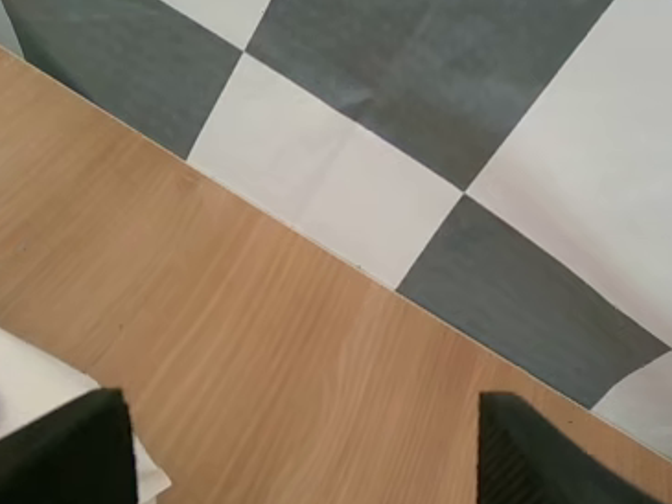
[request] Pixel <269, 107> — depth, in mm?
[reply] around 426 millimeters
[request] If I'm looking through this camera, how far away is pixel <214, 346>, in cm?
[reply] around 38.3 centimeters
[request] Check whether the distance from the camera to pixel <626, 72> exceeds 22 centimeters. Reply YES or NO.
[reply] YES
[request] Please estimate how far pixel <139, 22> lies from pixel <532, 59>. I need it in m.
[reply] around 0.227 meters
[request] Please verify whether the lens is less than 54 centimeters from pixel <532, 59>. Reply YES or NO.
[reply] YES
